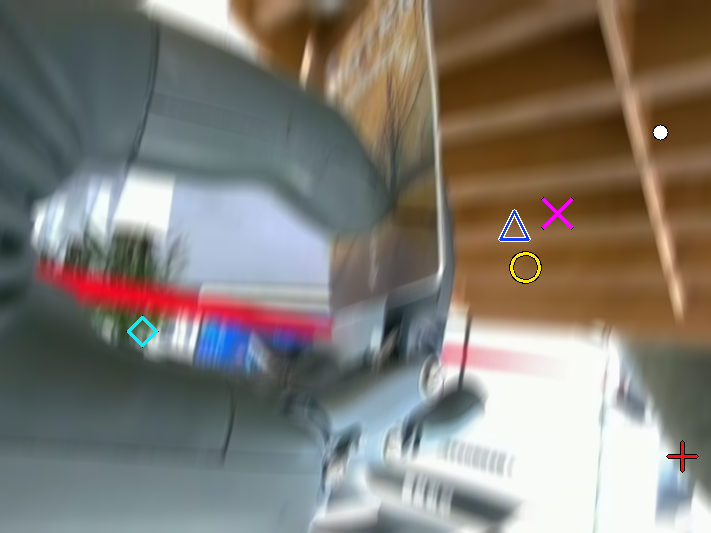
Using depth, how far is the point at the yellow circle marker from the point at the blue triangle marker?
0.9 in

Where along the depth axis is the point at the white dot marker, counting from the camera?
5.4 in

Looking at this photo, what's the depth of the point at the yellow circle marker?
8.5 in

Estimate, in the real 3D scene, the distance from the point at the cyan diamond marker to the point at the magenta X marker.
111.0 in

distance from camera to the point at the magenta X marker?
7.5 in

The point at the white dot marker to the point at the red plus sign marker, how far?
28.0 in

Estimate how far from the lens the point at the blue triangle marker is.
8.0 in

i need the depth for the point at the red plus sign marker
26.2 in

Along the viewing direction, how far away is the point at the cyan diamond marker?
106.7 in

